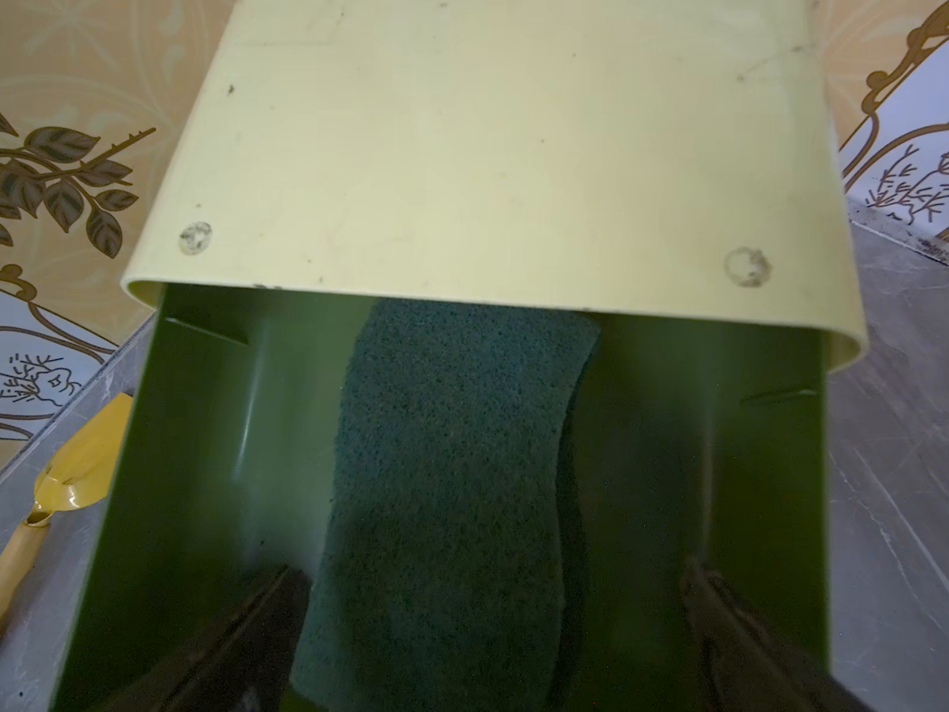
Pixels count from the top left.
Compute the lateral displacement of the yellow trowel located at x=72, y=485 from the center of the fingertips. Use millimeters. Around 311 mm to the left.
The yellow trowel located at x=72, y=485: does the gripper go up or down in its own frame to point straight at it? You'd move down.
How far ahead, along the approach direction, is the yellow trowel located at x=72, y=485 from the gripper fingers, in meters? I'd say 0.165 m.
